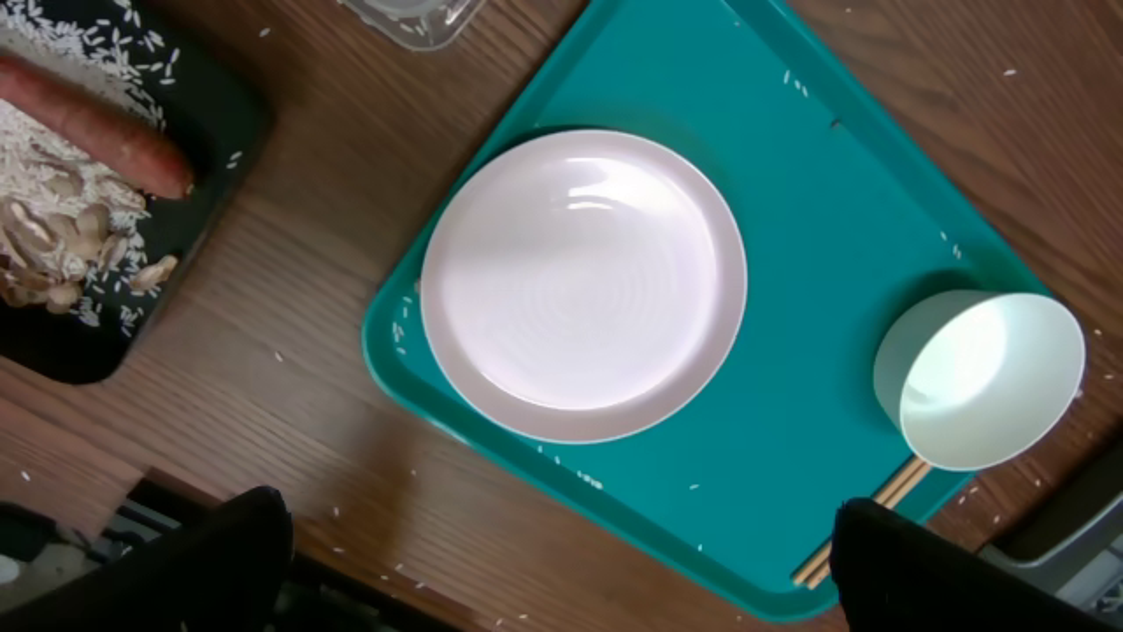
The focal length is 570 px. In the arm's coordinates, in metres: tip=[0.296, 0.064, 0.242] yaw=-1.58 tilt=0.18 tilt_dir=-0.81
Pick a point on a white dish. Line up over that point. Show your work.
White dish: pixel (586, 274)
Going straight down, the gripper lands at: (508, 237)
Offset right in the picture: about 0.045 m
Offset up in the picture: about -0.024 m
Picture right, in the arm's axes = (cos(yaw), sin(yaw)) = (cos(-1.58), sin(-1.58)) = (-0.009, -1.000)
Picture up, in the arm's axes = (-sin(yaw), cos(yaw)) = (1.000, -0.009)
Move = offset right * picture right + offset up * picture up = 0.045 * (-0.009, -1.000) + (-0.024) * (1.000, -0.009) = (-0.024, -0.045) m
New position = tip + move = (0.296, 0.064) + (-0.024, -0.045) = (0.272, 0.019) m
Distance to move = sqrt((-0.024)^2 + (-0.045)^2) = 0.051 m
Lined up already (within 0.02 m)? 0.051 >= 0.02, so no
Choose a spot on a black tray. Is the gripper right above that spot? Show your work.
Black tray: pixel (216, 113)
Going straight down, the gripper lands at: (508, 237)
Offset right in the picture: about -0.145 m
Offset up in the picture: about 0.066 m
Picture right, in the arm's axes = (cos(yaw), sin(yaw)) = (cos(-1.58), sin(-1.58)) = (-0.009, -1.000)
Picture up, in the arm's axes = (-sin(yaw), cos(yaw)) = (1.000, -0.009)
Move = offset right * picture right + offset up * picture up = -0.145 * (-0.009, -1.000) + 0.066 * (1.000, -0.009) = (0.067, 0.144) m
New position = tip + move = (0.296, 0.064) + (0.067, 0.144) = (0.363, 0.208) m
Distance to move = sqrt(0.067^2 + 0.144^2) = 0.159 m
Lined up (within 0.02 m)? 0.159 >= 0.02, so no
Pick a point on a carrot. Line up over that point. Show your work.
Carrot: pixel (99, 129)
Going straight down, the gripper lands at: (508, 237)
Offset right in the picture: about -0.186 m
Offset up in the picture: about 0.058 m
Picture right, in the arm's axes = (cos(yaw), sin(yaw)) = (cos(-1.58), sin(-1.58)) = (-0.009, -1.000)
Picture up, in the arm's axes = (-sin(yaw), cos(yaw)) = (1.000, -0.009)
Move = offset right * picture right + offset up * picture up = -0.186 * (-0.009, -1.000) + 0.058 * (1.000, -0.009) = (0.060, 0.185) m
New position = tip + move = (0.296, 0.064) + (0.060, 0.185) = (0.356, 0.249) m
Distance to move = sqrt(0.060^2 + 0.185^2) = 0.194 m
Lined up already (within 0.02 m)? 0.194 >= 0.02, so no
